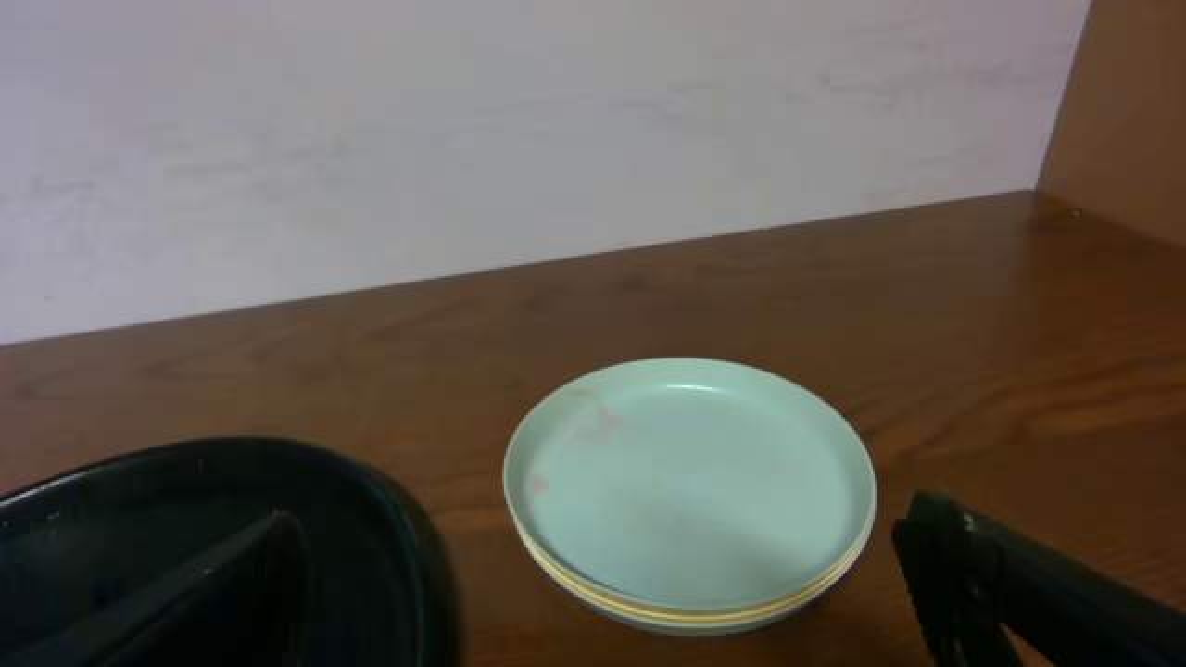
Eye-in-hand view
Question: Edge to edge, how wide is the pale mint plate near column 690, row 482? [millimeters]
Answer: 182 millimeters

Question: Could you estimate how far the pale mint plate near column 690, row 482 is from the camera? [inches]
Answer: 13.1 inches

